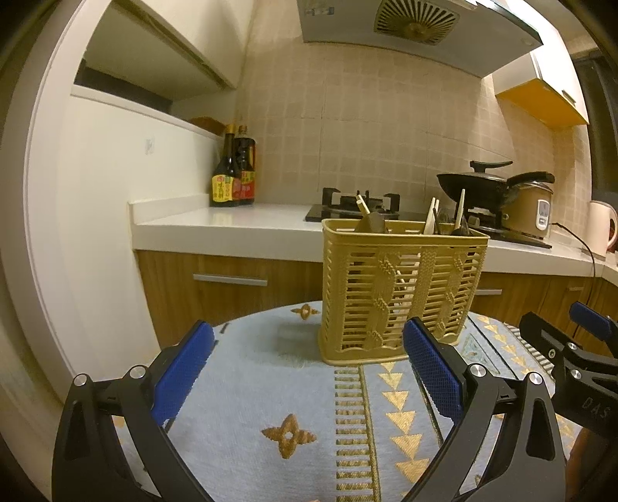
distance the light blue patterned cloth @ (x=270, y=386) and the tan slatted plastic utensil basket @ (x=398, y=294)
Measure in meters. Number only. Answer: 0.153
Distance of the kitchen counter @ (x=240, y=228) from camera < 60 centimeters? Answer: Yes.
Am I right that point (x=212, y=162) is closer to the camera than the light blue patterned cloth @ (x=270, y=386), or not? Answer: No.
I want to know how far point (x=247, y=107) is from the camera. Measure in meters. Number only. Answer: 0.829
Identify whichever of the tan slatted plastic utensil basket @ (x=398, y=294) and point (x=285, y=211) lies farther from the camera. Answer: point (x=285, y=211)
